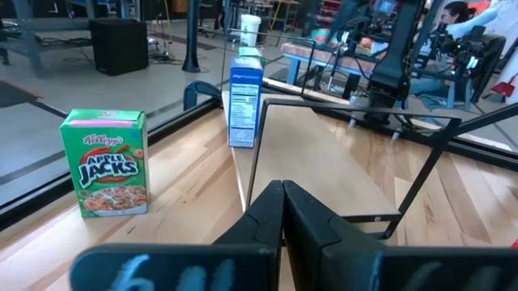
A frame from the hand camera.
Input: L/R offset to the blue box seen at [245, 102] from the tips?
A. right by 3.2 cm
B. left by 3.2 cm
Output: B
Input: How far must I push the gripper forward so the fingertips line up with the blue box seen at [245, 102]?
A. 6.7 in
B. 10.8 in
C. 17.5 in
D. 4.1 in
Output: B
